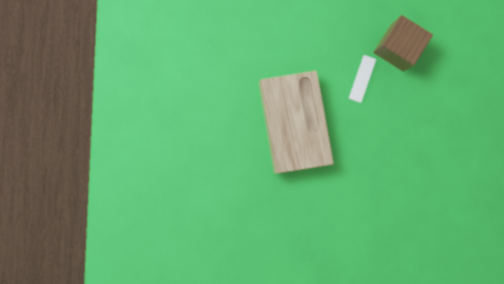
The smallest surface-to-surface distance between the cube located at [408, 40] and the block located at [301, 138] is 9.1 centimetres.
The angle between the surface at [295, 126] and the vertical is 90 degrees.
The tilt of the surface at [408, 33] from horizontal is 0 degrees.
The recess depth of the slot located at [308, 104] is 0.8 centimetres.
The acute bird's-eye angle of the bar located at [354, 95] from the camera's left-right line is 70 degrees.
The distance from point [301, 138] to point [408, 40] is 19.5 centimetres.
